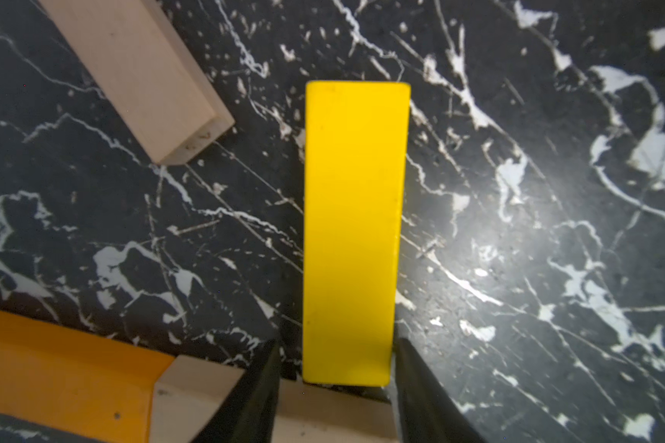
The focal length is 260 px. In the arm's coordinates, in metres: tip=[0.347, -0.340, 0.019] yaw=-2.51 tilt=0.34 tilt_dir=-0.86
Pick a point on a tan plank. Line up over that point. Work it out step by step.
Tan plank: at (139, 71)
Spot straight below the gripper: (339, 352)
Error right in the image ≈ -0.056 m
Error up in the image ≈ 0.089 m
Image right, in the arm's axes = (cos(yaw), sin(yaw)) = (cos(-2.51), sin(-2.51)) = (-0.807, -0.590)
Image up, in the arm's axes = (-sin(yaw), cos(yaw)) = (0.590, -0.807)
Move = error right × image right + error up × image up = -0.056 × (-0.807, -0.590) + 0.089 × (0.590, -0.807) = (0.098, -0.039) m
New position = tip + move = (0.347, -0.340) + (0.098, -0.039) = (0.445, -0.379) m
Length of the move = √(0.098² + (-0.039)²) = 0.105 m
Lined up already (within 0.02 m)? 0.105 ≥ 0.02, so no
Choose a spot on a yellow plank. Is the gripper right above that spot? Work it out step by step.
Yellow plank: at (351, 222)
Spot straight below the gripper: (339, 352)
Error right in the image ≈ 0.003 m
Error up in the image ≈ 0.048 m
Image right, in the arm's axes = (cos(yaw), sin(yaw)) = (cos(-2.51), sin(-2.51)) = (-0.807, -0.590)
Image up, in the arm's axes = (-sin(yaw), cos(yaw)) = (0.590, -0.807)
Move = error right × image right + error up × image up = 0.003 × (-0.807, -0.590) + 0.048 × (0.590, -0.807) = (0.026, -0.041) m
New position = tip + move = (0.347, -0.340) + (0.026, -0.041) = (0.373, -0.381) m
Length of the move = √(0.026² + (-0.041)²) = 0.049 m
Lined up (within 0.02 m)? 0.049 ≥ 0.02, so no
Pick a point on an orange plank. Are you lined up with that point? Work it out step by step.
Orange plank: at (58, 373)
Spot straight below the gripper: (339, 352)
Error right in the image ≈ -0.099 m
Error up in the image ≈ -0.003 m
Image right, in the arm's axes = (cos(yaw), sin(yaw)) = (cos(-2.51), sin(-2.51)) = (-0.807, -0.590)
Image up, in the arm's axes = (-sin(yaw), cos(yaw)) = (0.590, -0.807)
Move = error right × image right + error up × image up = -0.099 × (-0.807, -0.590) + (-0.003) × (0.590, -0.807) = (0.078, 0.061) m
New position = tip + move = (0.347, -0.340) + (0.078, 0.061) = (0.425, -0.279) m
Length of the move = √(0.078² + 0.061²) = 0.099 m
Lined up (within 0.02 m)? 0.099 ≥ 0.02, so no
